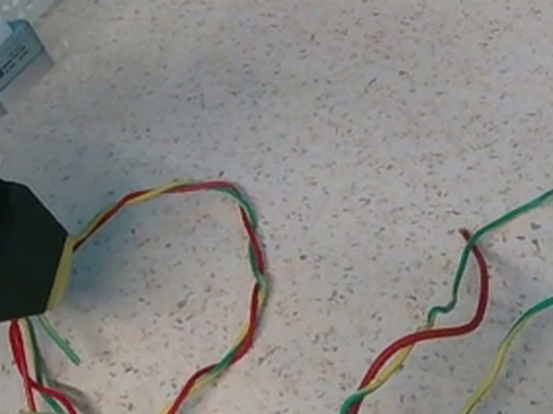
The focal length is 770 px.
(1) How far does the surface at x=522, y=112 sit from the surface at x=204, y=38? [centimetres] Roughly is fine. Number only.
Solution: 22
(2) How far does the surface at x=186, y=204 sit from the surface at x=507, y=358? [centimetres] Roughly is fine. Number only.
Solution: 19
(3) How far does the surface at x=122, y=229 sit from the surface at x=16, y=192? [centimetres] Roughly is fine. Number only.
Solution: 11
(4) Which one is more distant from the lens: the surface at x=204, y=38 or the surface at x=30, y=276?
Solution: surface at x=204, y=38
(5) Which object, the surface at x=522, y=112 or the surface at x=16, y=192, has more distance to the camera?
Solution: surface at x=522, y=112
